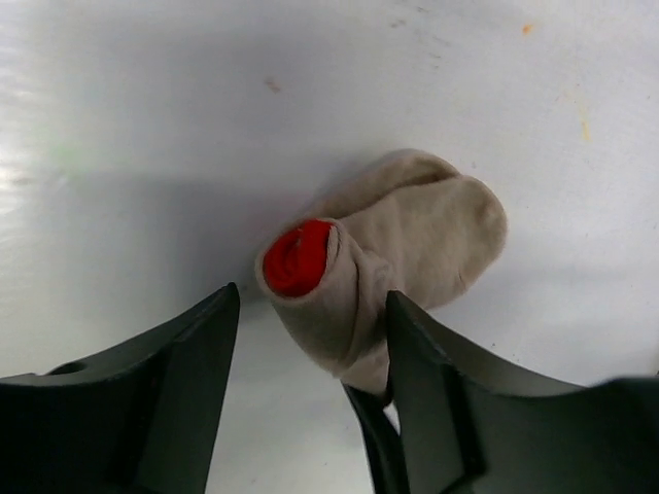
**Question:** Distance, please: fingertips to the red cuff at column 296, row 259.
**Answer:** 0.8 in

